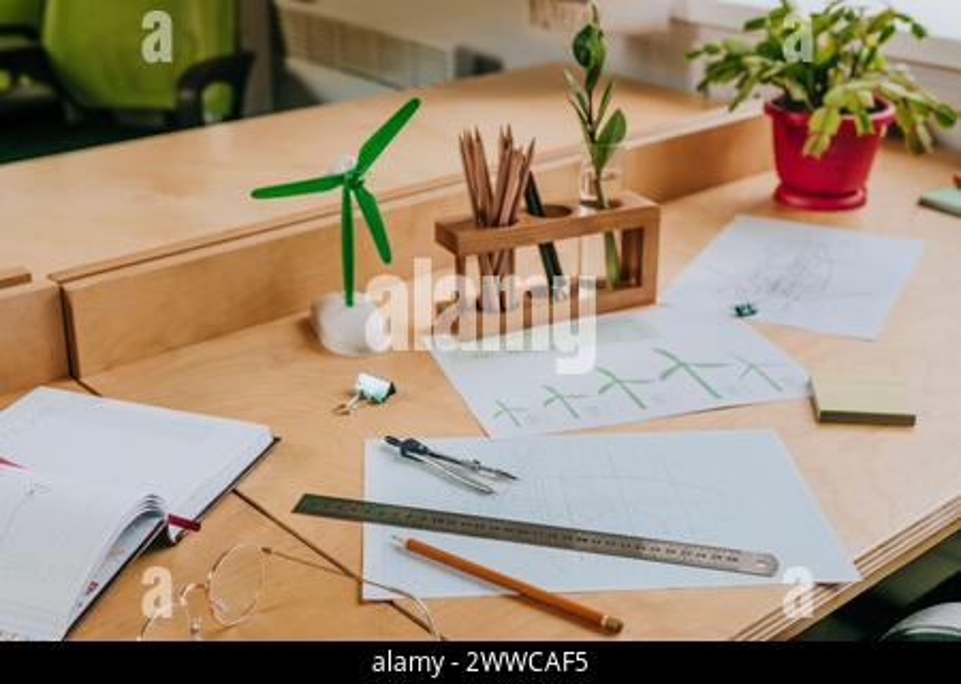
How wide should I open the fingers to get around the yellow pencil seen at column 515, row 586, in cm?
It's about 0.7 cm across.
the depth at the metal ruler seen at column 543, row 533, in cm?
The depth is 112.2 cm.
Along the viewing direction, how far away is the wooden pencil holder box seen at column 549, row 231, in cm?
Its depth is about 136.9 cm.
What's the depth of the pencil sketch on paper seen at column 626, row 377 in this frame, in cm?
The pencil sketch on paper seen at column 626, row 377 sits about 131.4 cm away.
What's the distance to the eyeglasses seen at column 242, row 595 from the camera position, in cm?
Approximately 107.0 cm.
